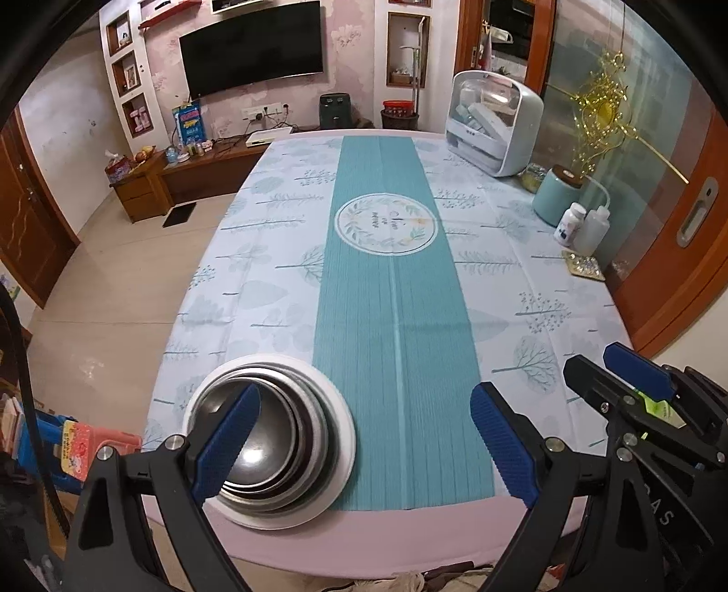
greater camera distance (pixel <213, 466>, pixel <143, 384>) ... Pixel <143, 384>.
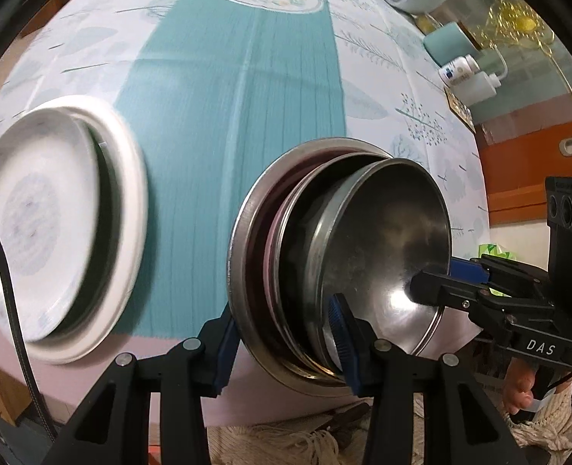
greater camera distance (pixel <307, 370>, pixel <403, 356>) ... Pixel <307, 370>.
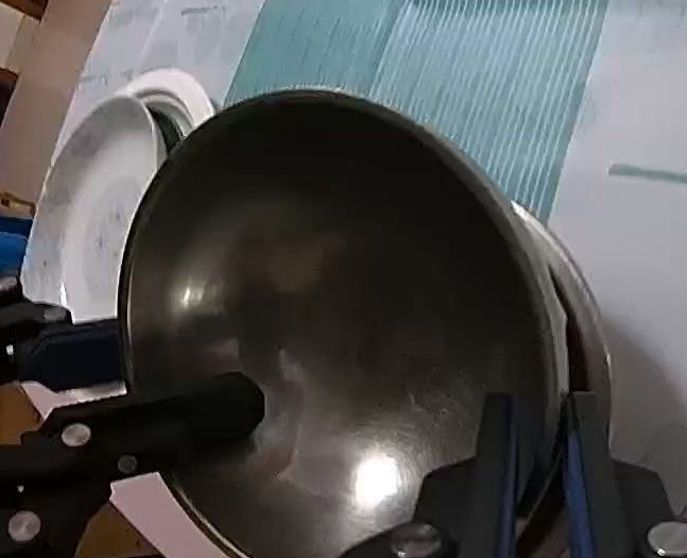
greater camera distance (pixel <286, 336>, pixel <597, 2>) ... Pixel <597, 2>.
